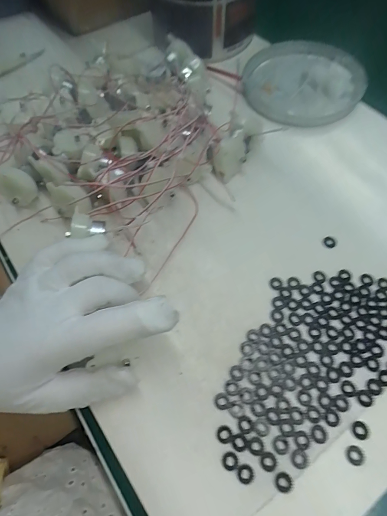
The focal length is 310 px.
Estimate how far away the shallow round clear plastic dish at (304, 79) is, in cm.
35.9
